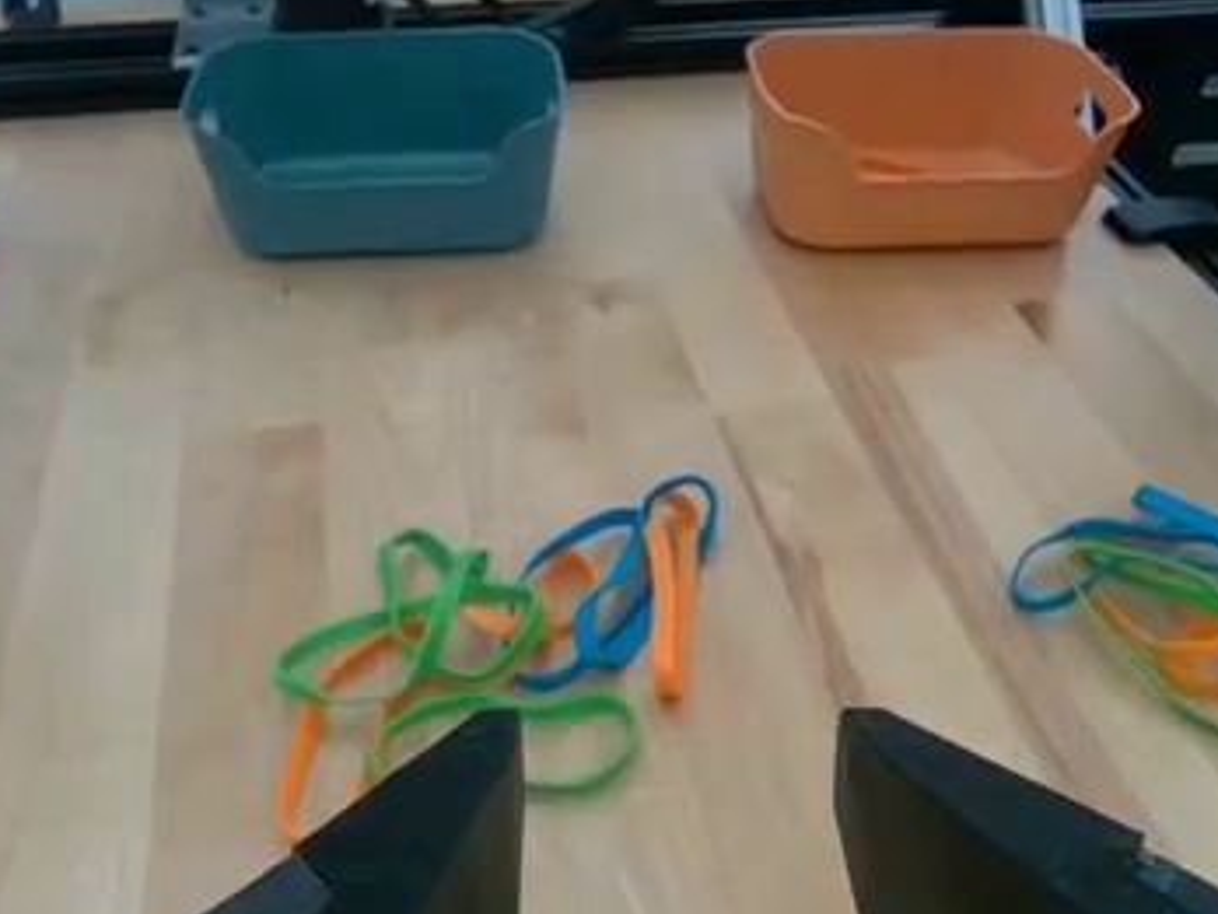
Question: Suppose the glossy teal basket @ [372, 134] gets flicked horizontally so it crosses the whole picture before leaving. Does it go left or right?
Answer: right

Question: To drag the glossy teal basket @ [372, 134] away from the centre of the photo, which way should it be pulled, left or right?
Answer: left

